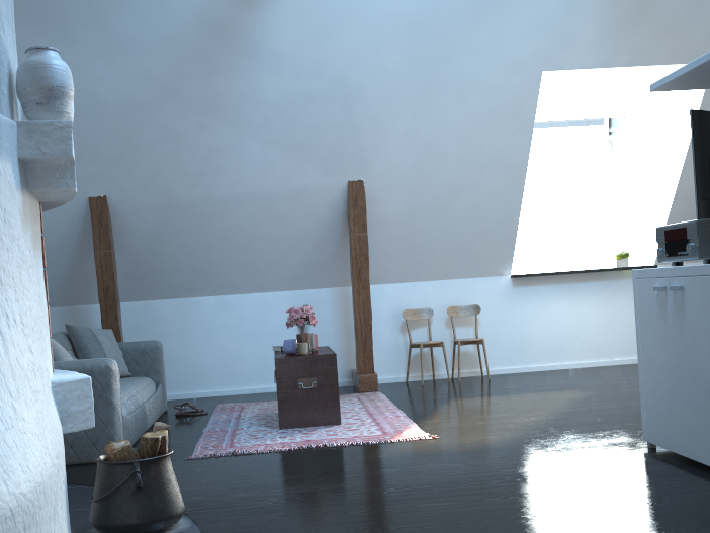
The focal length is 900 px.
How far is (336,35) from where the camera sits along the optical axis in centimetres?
700

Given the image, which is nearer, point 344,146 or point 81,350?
point 81,350

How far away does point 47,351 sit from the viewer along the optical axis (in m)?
3.44

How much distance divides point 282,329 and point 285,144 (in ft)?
6.25

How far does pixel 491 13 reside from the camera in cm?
703

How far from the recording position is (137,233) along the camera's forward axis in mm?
7935

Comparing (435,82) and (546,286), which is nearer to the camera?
(435,82)

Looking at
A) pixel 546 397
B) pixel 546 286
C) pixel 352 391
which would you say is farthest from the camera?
pixel 546 286

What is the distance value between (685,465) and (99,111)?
16.9 feet

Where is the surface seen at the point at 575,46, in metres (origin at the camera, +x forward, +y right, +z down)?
(7.29, 1.77, -1.76)

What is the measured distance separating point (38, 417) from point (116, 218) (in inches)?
201

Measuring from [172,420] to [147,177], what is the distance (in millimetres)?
2079

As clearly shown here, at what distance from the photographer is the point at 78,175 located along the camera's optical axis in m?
7.50

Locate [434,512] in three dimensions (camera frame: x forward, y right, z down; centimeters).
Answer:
(359, 32, 99)

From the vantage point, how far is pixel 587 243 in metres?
25.0

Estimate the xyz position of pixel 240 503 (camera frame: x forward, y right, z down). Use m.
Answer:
(3.97, -0.51, 1.06)

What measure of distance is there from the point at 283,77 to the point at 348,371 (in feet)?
9.59

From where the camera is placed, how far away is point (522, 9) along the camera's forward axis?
23.1 ft

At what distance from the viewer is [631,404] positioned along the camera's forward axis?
6.16 m

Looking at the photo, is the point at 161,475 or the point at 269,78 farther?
the point at 269,78

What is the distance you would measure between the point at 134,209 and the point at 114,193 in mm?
223

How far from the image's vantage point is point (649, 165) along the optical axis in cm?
885

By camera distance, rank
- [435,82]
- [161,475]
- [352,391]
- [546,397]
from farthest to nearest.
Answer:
[352,391], [435,82], [546,397], [161,475]
